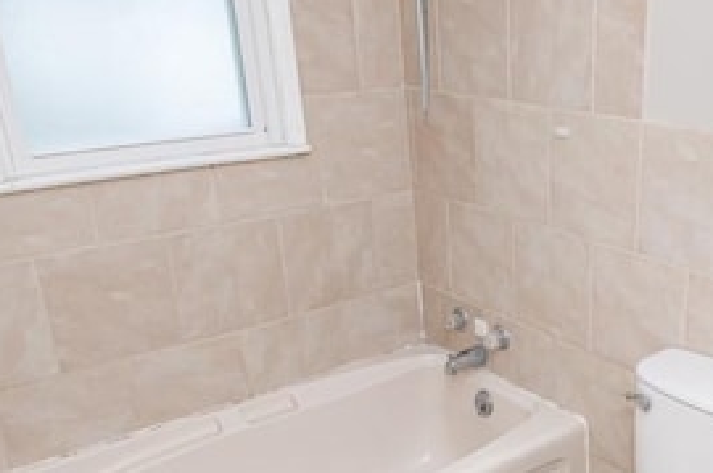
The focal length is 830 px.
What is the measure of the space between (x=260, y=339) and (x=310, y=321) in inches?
6.4

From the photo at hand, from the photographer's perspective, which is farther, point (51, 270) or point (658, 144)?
point (51, 270)

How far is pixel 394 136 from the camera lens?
2621 mm

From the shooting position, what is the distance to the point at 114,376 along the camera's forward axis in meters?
2.34

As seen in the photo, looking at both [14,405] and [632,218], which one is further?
[14,405]

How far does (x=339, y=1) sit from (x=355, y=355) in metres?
1.05

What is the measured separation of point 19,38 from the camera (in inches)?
86.4

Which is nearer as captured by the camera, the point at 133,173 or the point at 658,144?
the point at 658,144

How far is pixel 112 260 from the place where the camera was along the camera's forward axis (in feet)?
7.52

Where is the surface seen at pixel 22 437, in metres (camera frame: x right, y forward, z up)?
(-0.81, 2.26, -0.51)

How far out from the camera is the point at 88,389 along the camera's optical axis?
7.60 feet

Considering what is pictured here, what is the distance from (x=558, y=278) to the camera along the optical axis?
2138mm

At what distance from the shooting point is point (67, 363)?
2.28m

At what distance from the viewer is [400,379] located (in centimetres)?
263

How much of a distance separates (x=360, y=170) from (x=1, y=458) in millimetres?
1211

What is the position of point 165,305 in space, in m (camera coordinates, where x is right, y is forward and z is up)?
(-0.49, 2.37, -0.19)

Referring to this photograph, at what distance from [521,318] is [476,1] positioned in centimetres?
85

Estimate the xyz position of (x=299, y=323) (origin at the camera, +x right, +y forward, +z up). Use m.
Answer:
(-0.16, 2.58, -0.27)

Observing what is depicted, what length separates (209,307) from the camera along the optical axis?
2.43 metres

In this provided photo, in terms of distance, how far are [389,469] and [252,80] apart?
48.3 inches

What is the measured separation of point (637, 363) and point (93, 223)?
139 cm
